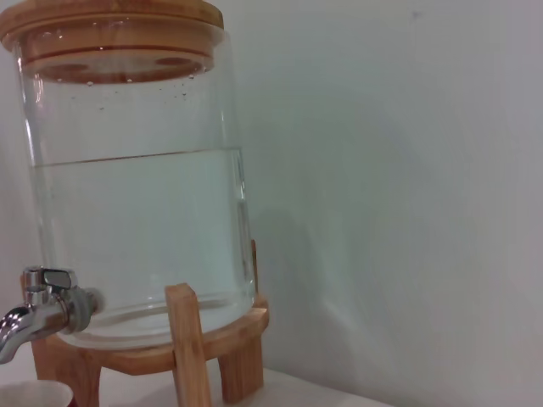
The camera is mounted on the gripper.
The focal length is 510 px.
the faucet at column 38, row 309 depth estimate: 12.6 inches
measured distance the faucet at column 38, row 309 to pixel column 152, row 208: 3.6 inches
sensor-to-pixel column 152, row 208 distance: 13.1 inches
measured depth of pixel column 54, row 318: 12.8 inches
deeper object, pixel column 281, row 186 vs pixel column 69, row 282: pixel column 281, row 186
